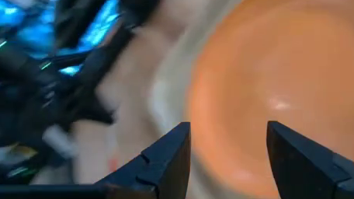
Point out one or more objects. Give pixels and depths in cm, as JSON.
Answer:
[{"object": "plate", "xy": [320, 80], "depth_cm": 23.4}]

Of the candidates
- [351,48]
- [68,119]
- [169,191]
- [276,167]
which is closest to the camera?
[169,191]

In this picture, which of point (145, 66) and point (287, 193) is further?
point (145, 66)

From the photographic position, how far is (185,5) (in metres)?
0.504

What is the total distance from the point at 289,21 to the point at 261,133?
0.449 ft

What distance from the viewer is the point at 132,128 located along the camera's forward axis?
1.563ft

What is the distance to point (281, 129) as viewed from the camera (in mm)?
91

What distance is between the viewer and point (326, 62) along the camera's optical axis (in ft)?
0.768

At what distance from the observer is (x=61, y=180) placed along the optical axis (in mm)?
619

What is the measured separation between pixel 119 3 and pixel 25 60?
247 mm

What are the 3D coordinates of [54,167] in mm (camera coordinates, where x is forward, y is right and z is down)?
(688, -310, 171)

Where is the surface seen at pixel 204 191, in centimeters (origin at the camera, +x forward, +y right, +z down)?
(29.3, 3.3, 10.6)

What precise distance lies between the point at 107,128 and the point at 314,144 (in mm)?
509

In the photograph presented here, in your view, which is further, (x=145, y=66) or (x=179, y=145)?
(x=145, y=66)

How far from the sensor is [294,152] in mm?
76

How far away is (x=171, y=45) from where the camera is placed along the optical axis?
48.3 centimetres

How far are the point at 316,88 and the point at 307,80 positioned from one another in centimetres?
1.3

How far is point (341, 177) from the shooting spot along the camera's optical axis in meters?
0.057
